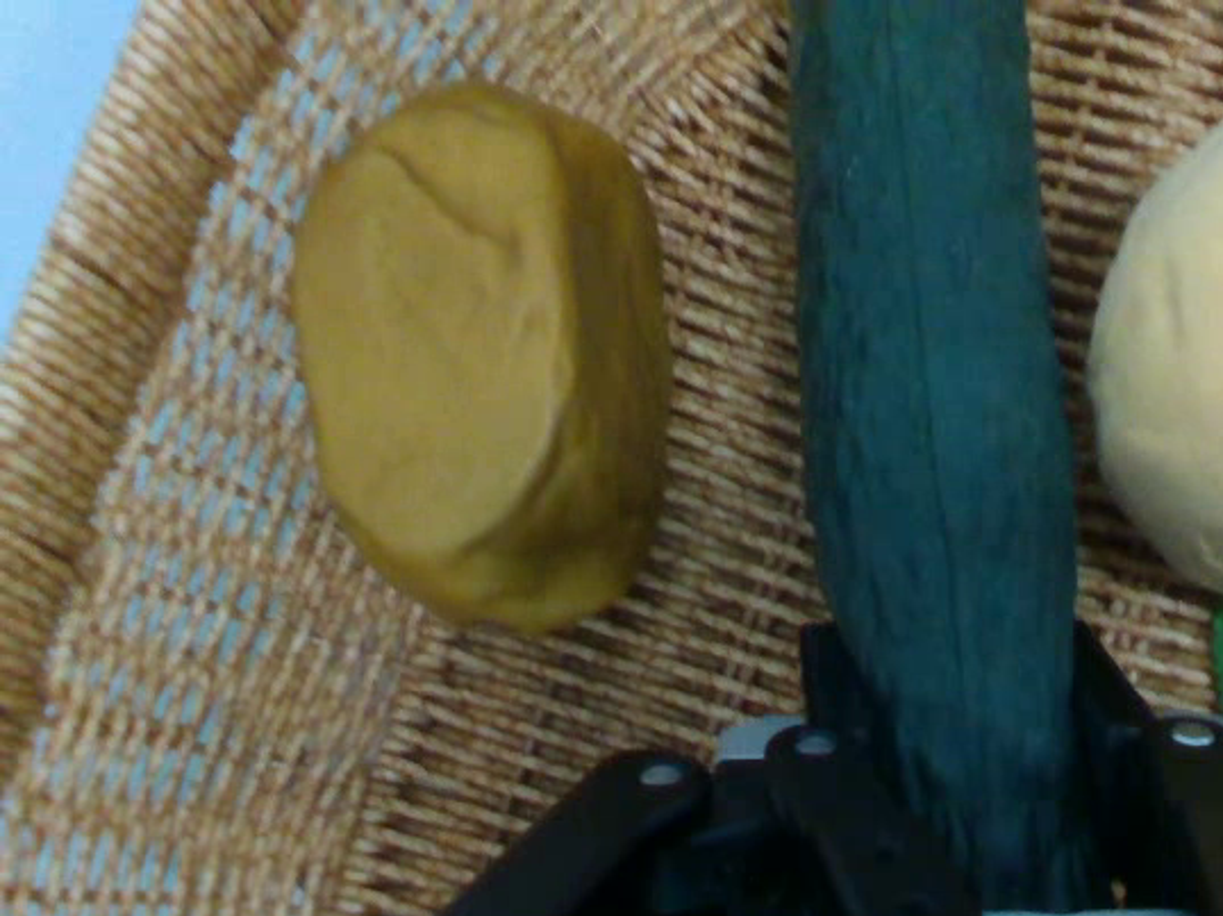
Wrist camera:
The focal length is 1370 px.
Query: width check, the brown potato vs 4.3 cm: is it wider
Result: yes
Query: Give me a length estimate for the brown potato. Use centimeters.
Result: 8.6
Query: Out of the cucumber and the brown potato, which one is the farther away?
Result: brown potato
